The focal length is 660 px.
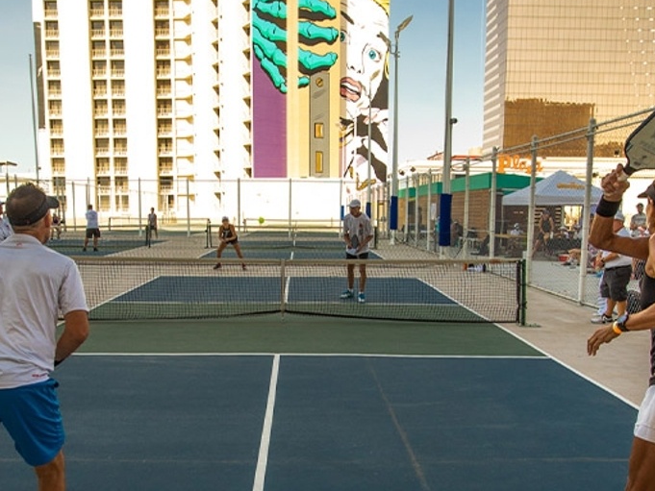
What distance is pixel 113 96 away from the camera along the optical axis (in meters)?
72.1

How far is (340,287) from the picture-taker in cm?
1599

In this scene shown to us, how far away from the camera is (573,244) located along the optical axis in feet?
86.0

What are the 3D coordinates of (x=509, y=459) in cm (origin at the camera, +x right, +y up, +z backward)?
(143, -169, -516)

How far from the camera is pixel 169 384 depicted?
7202mm

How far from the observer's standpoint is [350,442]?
5.47 m

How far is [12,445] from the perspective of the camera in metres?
5.16

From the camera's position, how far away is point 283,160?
66.7 meters

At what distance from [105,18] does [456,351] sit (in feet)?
237

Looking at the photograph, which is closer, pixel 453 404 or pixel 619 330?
pixel 619 330

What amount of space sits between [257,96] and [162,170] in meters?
14.2

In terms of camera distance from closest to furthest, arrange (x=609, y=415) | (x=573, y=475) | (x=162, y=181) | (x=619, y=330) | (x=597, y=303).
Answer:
(x=619, y=330) → (x=573, y=475) → (x=609, y=415) → (x=597, y=303) → (x=162, y=181)

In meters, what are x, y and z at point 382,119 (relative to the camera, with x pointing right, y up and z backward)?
(6.03, 13.95, -75.16)

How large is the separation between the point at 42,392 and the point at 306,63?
65.9 m

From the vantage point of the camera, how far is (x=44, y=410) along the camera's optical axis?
3.05 m

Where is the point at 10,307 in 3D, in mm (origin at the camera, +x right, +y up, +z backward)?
(-1487, -292, -3021)

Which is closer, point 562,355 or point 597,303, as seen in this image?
point 562,355

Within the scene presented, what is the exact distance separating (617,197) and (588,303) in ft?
36.1

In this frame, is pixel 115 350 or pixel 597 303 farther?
pixel 597 303

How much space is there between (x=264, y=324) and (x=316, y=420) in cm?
504

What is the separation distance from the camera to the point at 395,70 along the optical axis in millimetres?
32592

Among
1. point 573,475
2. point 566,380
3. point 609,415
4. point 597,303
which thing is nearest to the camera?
point 573,475

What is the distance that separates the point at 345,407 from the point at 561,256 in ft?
57.3
